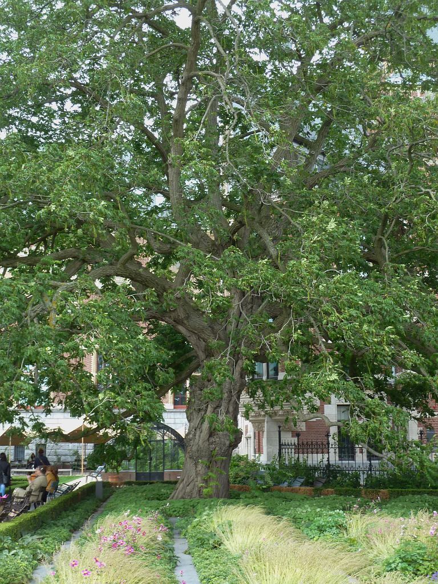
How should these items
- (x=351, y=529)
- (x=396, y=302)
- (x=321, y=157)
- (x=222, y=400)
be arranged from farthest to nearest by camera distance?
(x=321, y=157) → (x=222, y=400) → (x=396, y=302) → (x=351, y=529)

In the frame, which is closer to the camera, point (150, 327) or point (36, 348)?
point (36, 348)

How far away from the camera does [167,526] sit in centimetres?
1334

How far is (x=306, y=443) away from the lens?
1088 inches

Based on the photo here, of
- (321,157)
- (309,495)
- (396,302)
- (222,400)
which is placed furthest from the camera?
(321,157)

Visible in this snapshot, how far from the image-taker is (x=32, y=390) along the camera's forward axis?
1234 cm

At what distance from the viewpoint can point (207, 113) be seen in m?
15.9

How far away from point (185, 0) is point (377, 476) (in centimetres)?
1704

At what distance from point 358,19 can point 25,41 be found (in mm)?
8337

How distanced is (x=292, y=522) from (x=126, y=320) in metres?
5.23

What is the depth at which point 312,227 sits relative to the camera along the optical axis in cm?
1476

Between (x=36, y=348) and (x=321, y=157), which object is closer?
(x=36, y=348)

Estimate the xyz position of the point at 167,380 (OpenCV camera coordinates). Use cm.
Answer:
(-114, 197, 1504)

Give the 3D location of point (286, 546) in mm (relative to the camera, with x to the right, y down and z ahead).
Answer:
(928, 3495, 9250)

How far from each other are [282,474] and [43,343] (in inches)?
542

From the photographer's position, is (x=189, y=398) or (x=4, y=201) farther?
(x=189, y=398)

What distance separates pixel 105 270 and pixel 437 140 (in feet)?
27.2

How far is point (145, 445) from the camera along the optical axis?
1505cm

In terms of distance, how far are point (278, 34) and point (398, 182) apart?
4.40 m

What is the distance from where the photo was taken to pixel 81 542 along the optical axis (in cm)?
1080

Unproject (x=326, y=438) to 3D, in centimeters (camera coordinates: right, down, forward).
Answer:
(521, 712, 3266)

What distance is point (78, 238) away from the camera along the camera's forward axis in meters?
17.2

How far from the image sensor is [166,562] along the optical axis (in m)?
10.1
